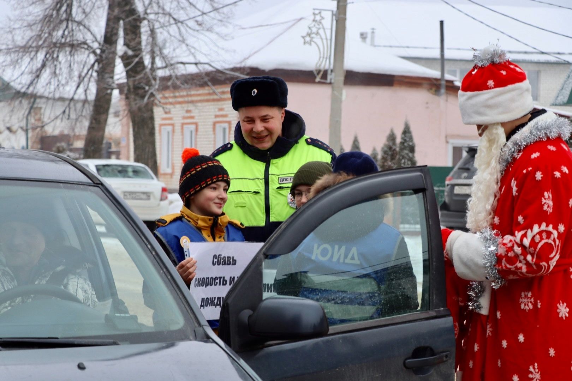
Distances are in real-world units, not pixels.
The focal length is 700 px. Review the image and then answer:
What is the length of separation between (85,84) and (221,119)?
978 cm

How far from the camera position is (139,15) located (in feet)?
67.7

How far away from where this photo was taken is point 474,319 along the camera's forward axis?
9.09 feet

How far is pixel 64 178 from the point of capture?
251 centimetres

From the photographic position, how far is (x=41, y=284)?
89.4 inches

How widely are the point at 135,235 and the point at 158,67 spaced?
1921 centimetres

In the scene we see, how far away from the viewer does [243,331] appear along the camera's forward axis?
7.30ft

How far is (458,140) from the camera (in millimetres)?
32344

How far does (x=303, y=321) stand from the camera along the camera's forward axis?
213 centimetres

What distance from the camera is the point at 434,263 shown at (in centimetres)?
257

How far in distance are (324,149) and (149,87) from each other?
17.5 meters

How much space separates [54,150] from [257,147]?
122 ft

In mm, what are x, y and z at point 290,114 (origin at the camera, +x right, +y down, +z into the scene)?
(26, -423, 3887)

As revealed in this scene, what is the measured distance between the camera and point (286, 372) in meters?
2.28

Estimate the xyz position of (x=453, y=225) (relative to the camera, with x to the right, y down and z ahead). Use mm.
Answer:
(2816, 583, 11781)

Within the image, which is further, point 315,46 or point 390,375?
point 315,46

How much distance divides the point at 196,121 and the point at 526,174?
29.8 metres

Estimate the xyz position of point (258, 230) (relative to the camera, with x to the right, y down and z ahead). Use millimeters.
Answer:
(-142, 206, 3639)

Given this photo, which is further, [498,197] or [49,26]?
[49,26]

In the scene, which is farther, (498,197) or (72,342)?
(498,197)

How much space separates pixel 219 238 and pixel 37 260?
3.89 ft

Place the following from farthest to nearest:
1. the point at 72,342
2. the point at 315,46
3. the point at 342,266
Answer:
the point at 315,46 > the point at 342,266 > the point at 72,342

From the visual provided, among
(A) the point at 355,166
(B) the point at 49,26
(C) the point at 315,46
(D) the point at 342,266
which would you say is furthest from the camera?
(C) the point at 315,46
